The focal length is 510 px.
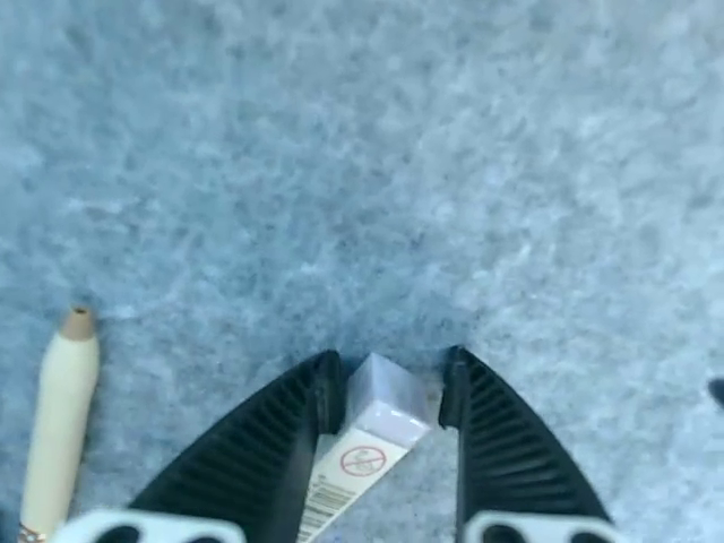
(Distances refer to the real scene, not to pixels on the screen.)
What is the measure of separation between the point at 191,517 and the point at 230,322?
0.044m

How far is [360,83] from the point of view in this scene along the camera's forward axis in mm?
88

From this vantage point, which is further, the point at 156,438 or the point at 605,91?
the point at 156,438

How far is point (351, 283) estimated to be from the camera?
0.353 feet

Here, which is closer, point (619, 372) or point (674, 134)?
point (674, 134)

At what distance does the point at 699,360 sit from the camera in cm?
12.0

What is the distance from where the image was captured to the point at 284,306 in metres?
0.110

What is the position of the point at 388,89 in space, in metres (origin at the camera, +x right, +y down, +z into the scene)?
(0.002, -0.032, 0.089)

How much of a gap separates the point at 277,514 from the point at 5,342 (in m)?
0.077

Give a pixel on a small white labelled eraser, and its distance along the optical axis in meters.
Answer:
(373, 424), 0.104 meters

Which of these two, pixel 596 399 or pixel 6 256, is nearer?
pixel 6 256

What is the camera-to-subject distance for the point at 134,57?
0.281ft

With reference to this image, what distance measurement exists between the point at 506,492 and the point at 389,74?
7.3cm

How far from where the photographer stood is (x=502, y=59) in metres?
0.087

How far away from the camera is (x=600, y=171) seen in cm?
9.7

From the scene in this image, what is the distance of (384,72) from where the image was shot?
0.288 feet

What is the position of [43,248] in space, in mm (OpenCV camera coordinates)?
(-66, -5, 102)
